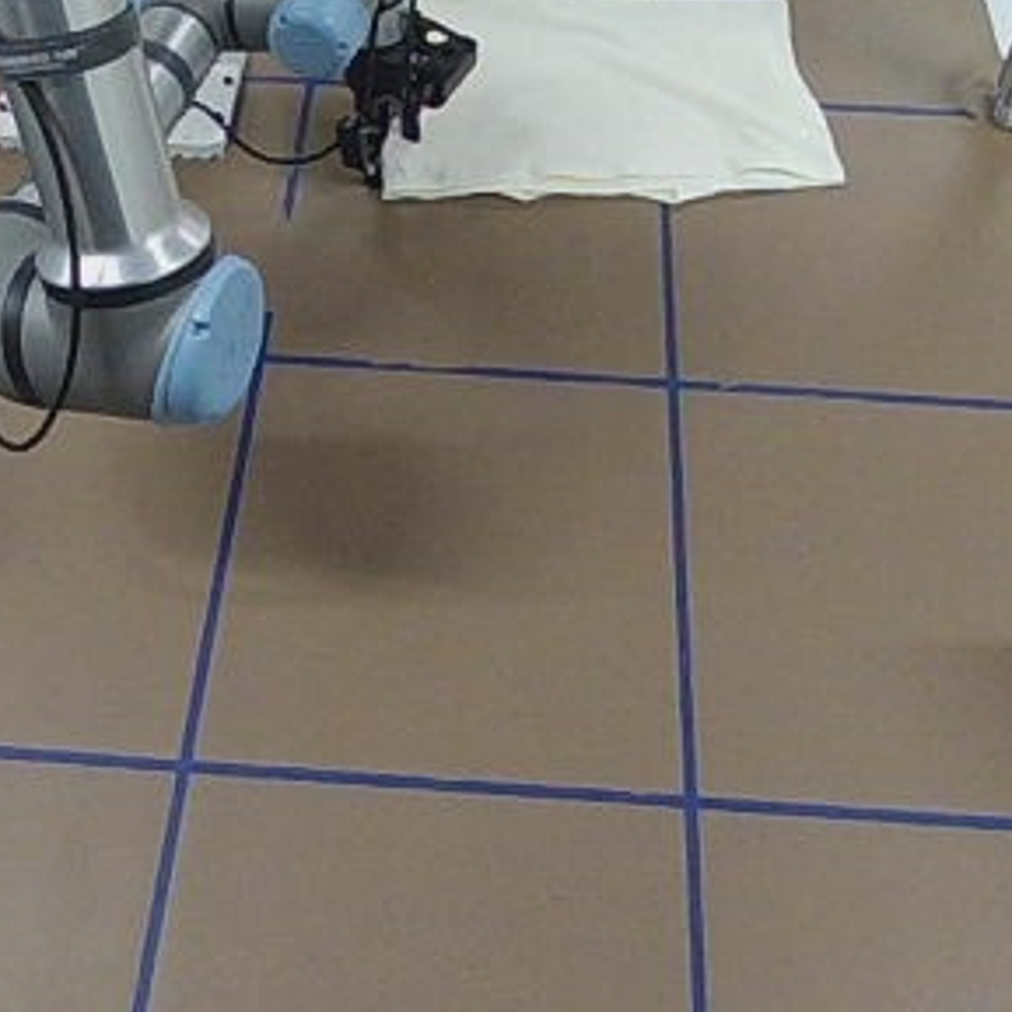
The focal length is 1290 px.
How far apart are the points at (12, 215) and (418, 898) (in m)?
0.584
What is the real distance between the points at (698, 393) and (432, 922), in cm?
54.1
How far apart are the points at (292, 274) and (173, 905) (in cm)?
61.6
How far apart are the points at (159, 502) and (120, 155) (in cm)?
45.7
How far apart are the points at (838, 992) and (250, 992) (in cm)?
42.2
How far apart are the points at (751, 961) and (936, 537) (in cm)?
41.3
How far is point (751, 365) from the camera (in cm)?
125.5
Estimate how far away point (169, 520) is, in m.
1.152
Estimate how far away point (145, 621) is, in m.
1.095
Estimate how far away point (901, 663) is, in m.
1.077
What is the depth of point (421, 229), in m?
1.351
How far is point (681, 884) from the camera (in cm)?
97.3
